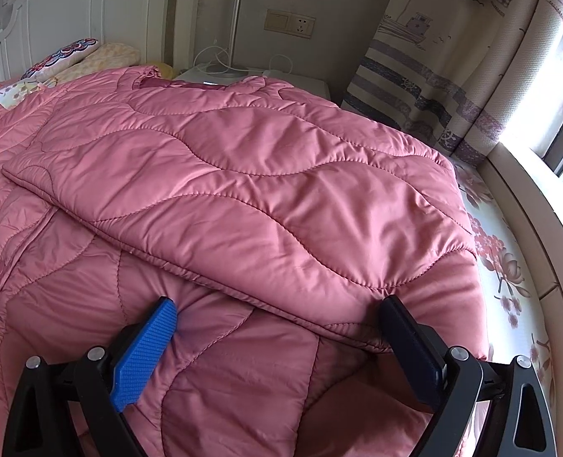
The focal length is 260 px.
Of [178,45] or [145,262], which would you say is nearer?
[145,262]

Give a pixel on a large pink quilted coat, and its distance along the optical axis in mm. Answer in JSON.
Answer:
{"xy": [235, 188], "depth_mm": 126}

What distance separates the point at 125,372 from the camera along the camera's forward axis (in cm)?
6.1

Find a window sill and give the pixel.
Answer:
(549, 226)

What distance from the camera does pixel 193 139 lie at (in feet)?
0.48

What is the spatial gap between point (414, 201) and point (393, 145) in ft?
0.20

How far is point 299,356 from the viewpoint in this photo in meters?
0.09

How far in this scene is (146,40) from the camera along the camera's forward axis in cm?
71.7

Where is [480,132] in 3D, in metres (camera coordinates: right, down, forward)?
(0.290, -0.140, 0.273)

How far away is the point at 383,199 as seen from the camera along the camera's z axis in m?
0.13

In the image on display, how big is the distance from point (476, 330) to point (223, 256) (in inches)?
4.80

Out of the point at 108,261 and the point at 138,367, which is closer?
the point at 138,367

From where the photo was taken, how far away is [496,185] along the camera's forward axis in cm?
27.8

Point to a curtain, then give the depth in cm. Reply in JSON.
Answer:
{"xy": [464, 59], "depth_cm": 32.3}

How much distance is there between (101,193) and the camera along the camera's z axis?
11.2cm

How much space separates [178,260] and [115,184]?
5.9 centimetres

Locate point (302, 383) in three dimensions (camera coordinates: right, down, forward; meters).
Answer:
(0.008, 0.059, 0.086)

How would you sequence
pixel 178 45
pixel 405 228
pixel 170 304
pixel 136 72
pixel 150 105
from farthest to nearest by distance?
1. pixel 178 45
2. pixel 136 72
3. pixel 150 105
4. pixel 405 228
5. pixel 170 304

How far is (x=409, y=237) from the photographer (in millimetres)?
121

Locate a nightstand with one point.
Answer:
(304, 84)

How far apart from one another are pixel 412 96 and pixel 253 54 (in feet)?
1.99
